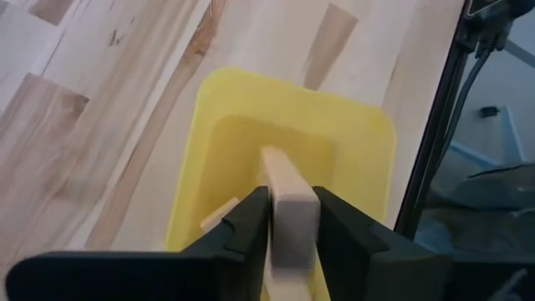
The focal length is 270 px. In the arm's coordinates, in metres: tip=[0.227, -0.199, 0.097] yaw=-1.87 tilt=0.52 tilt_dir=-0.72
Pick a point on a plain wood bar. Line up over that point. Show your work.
Plain wood bar: at (284, 179)
Where the gripper would land: (251, 193)
Gap right in the picture ≈ -0.005 m (measured parallel to the ground, though from here the point appears right of the landing spot)
Gap up in the picture ≈ 0.008 m
Picture right, in the arm's axes = (cos(yaw), sin(yaw)) = (cos(-1.87), sin(-1.87)) = (-0.295, -0.956)
Picture up, in the arm's axes = (-sin(yaw), cos(yaw)) = (0.956, -0.295)
Move = gap right · picture right + gap up · picture up = -0.005 · (-0.295, -0.956) + 0.008 · (0.956, -0.295) = (0.009, 0.002) m
Goal = tip + move = (0.227, -0.199) + (0.009, 0.002) = (0.236, -0.197) m
Distance to move = √(0.009² + 0.002²) = 0.009 m
Lined up to begin with (within 0.02 m)? 0.009 < 0.02, so yes
